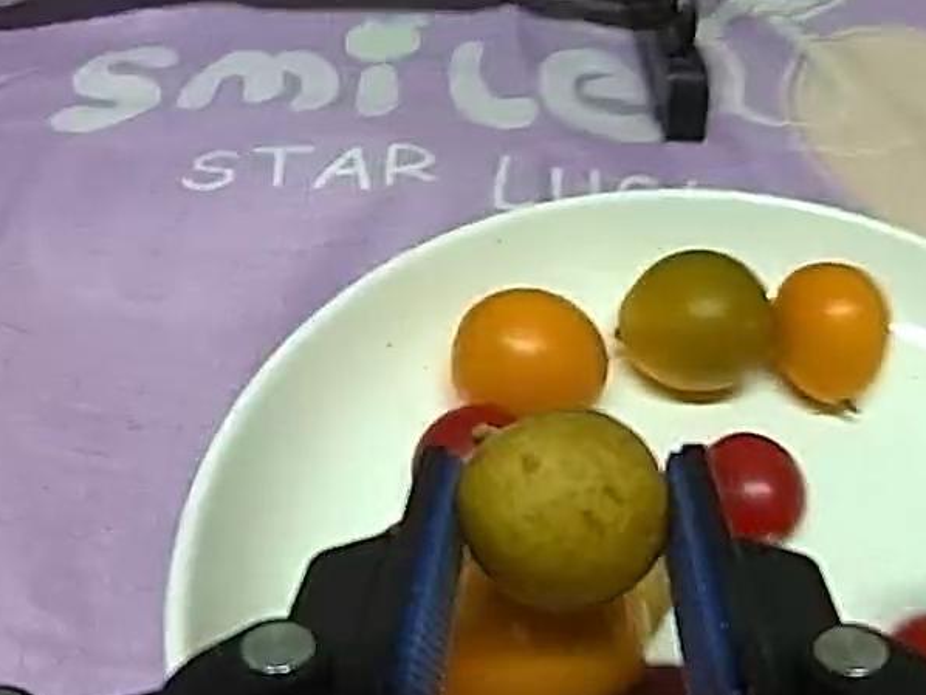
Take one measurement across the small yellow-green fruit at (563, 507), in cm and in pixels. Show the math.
Actual span ≈ 2.6 cm
Edge pixels: (533, 415), (597, 608)
Apparent span = √((597 − 533)² + (608 − 415)²) = 203 px
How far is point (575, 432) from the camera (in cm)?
11.8
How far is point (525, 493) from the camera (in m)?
0.113
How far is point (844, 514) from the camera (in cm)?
23.4
